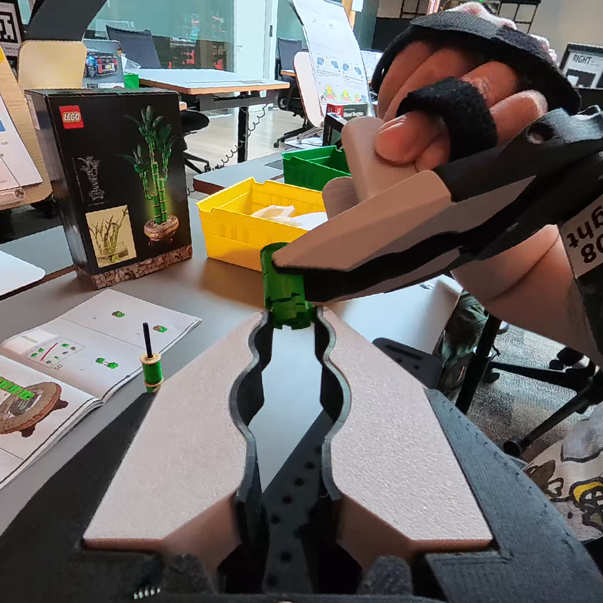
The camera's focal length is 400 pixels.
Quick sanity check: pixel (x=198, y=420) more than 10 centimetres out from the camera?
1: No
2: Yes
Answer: 1
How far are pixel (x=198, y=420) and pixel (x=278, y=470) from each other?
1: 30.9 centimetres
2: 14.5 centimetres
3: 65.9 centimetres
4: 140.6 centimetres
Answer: 1
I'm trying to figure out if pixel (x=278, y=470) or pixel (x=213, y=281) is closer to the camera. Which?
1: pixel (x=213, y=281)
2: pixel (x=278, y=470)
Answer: 2
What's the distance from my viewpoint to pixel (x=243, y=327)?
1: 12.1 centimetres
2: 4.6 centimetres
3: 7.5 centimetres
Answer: 1
